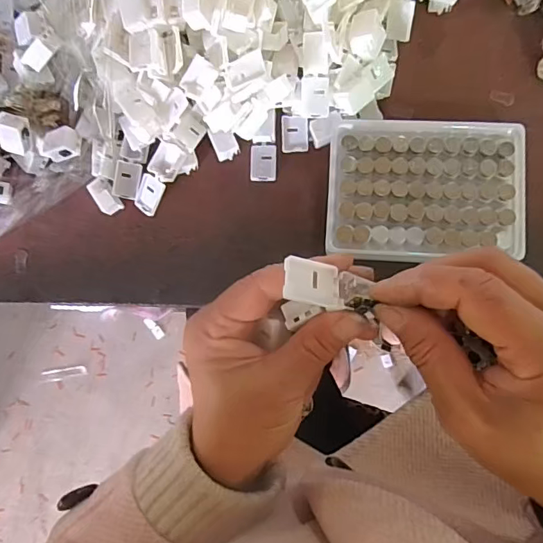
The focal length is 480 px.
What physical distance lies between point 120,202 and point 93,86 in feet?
0.287

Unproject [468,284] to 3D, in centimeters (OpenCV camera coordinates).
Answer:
(7.7, 0.5, 18.6)

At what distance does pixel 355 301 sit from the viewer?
0.216 meters

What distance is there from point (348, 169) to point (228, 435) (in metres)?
0.194

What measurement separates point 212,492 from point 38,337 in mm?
997

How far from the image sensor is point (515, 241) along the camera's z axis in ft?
1.041

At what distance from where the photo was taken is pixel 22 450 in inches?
42.22

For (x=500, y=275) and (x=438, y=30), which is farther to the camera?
(x=438, y=30)

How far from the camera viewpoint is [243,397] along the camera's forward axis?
234mm

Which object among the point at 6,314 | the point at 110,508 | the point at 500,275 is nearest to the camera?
the point at 500,275

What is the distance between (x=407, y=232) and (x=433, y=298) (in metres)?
0.138

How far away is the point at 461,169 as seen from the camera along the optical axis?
0.325 metres

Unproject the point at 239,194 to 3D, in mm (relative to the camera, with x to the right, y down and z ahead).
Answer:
(-25, -59, 365)

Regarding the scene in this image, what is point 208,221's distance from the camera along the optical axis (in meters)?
0.364

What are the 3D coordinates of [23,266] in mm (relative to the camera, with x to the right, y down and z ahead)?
(-192, -4, 371)

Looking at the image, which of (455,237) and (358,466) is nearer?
(455,237)

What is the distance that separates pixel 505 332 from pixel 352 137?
0.634 ft

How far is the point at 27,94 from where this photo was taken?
34.9cm

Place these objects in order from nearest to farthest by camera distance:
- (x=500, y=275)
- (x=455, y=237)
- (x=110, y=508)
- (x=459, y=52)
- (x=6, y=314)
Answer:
(x=500, y=275), (x=110, y=508), (x=455, y=237), (x=459, y=52), (x=6, y=314)

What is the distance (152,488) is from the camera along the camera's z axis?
0.862ft

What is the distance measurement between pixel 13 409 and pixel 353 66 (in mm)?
1086

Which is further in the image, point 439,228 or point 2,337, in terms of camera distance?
point 2,337

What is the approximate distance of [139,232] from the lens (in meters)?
0.367
